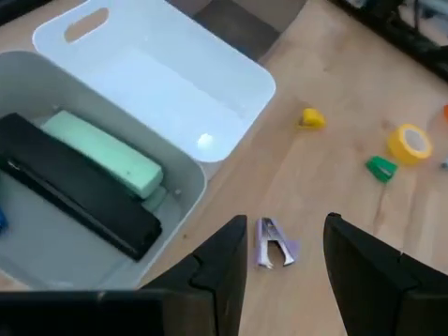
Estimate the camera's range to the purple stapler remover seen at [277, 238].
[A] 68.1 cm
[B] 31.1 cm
B
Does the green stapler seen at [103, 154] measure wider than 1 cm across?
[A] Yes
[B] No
A
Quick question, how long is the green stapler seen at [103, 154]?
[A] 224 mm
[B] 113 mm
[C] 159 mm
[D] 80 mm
B
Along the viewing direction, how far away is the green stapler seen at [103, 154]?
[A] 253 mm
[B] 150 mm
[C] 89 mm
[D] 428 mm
A
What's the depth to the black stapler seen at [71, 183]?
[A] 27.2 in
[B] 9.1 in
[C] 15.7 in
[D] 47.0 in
B
